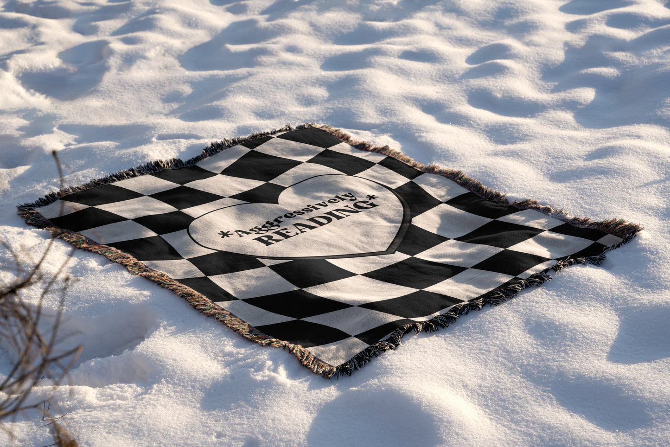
Prompt: depth from camera for the checkerboard blanket @ x=319, y=238
In m, please.
Response: approximately 2.32 m

